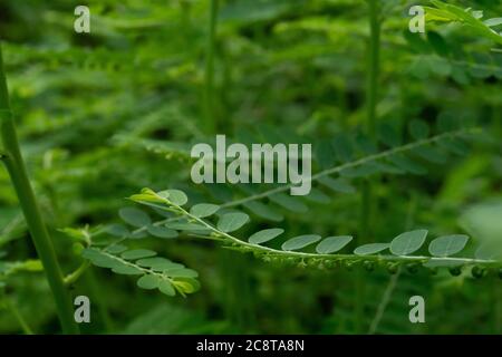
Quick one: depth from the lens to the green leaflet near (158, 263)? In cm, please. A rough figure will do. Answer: 24
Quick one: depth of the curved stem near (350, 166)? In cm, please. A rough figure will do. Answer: 28
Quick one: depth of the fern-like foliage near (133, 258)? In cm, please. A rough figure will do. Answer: 25
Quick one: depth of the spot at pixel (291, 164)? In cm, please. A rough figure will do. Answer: 29
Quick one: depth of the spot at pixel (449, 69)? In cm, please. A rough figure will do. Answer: 28
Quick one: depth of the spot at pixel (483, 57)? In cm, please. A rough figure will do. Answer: 28
